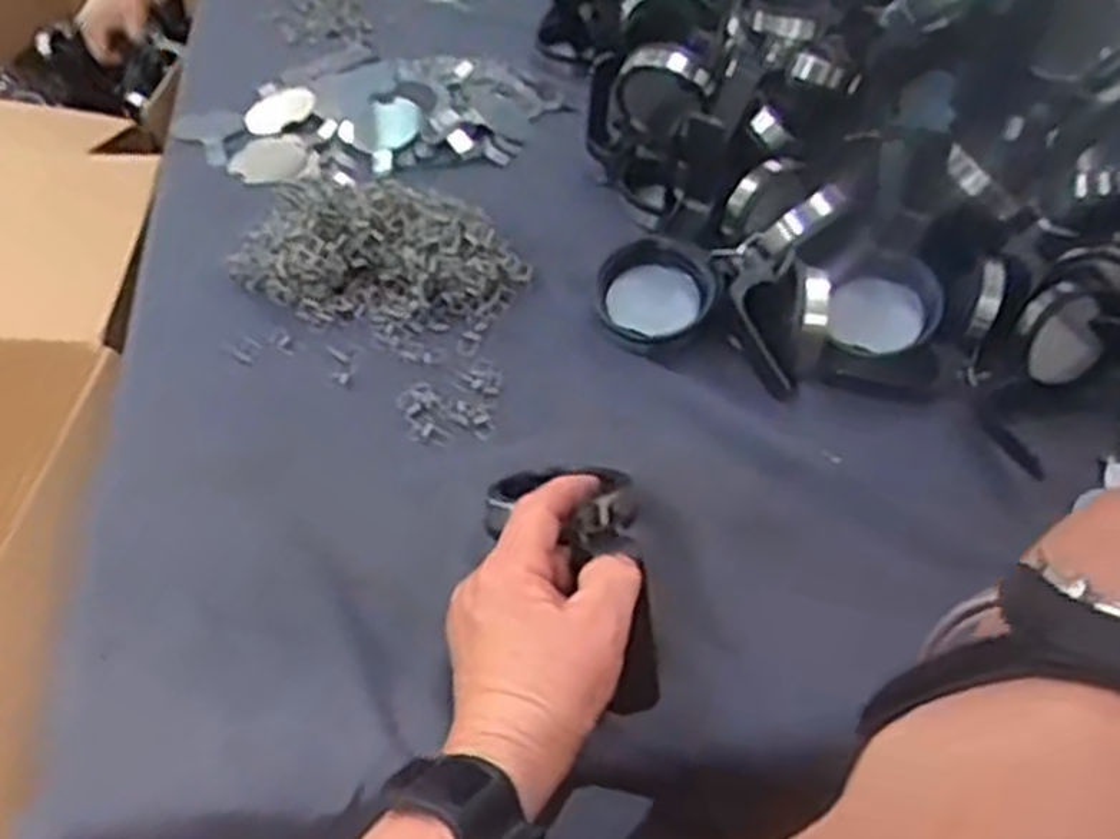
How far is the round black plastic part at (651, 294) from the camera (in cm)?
64.1
